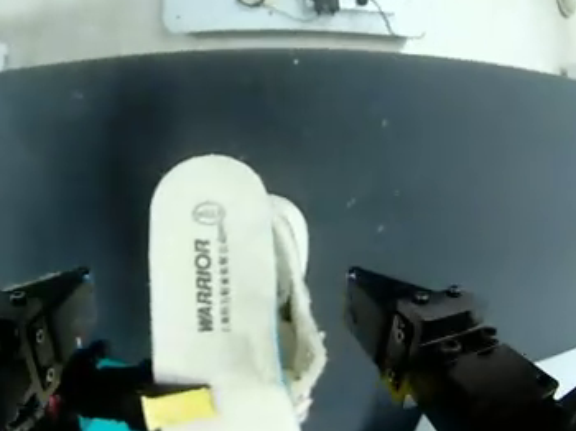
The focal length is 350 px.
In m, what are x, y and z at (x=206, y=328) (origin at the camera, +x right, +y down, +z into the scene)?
(-0.041, 0.062, 0.179)

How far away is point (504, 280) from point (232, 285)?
1.070 ft

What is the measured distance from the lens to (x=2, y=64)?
966 millimetres

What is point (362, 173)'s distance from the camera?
12.42 inches

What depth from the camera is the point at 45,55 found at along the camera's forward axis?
0.962 meters

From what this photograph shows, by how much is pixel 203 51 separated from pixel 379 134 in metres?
0.181

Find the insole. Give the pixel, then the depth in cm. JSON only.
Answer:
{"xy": [211, 310], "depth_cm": 17.9}

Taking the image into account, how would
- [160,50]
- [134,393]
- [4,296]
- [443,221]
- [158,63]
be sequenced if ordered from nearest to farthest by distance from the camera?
[4,296]
[134,393]
[158,63]
[443,221]
[160,50]

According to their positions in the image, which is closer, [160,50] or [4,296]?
[4,296]

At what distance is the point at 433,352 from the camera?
0.231 ft

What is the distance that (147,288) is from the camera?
355 mm

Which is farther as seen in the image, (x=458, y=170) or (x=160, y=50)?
(x=160, y=50)

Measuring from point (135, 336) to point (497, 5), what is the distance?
135.2cm

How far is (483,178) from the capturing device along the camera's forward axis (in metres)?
0.313

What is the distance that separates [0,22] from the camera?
3.008 ft

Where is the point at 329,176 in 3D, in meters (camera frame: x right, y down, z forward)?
(0.039, -0.034, 0.317)

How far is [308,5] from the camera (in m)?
0.836

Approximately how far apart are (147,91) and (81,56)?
0.975m
